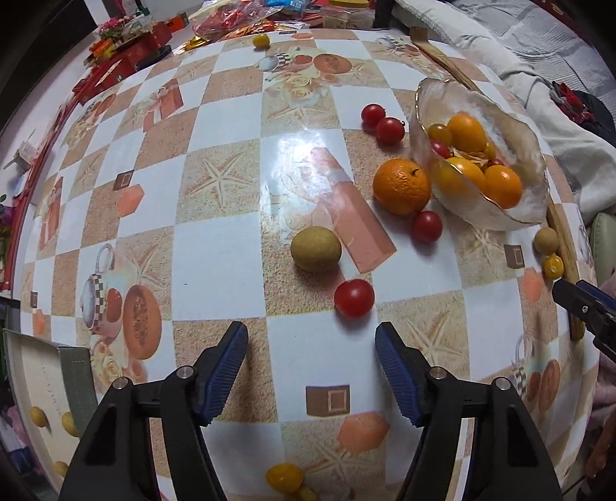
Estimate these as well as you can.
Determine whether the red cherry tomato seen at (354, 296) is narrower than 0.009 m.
No.
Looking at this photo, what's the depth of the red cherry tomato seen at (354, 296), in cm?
It's roughly 11.8 cm from the lens.
